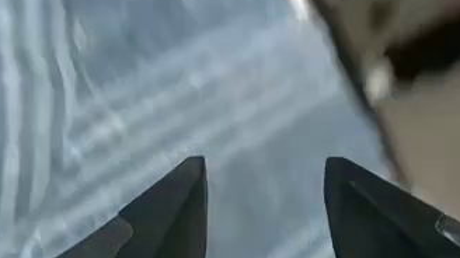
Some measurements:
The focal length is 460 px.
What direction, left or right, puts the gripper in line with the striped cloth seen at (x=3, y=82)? Left.
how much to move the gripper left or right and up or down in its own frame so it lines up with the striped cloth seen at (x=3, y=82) 13.6 centimetres left / 2.2 centimetres down.
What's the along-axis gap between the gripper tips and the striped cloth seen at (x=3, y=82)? 14.8 centimetres.
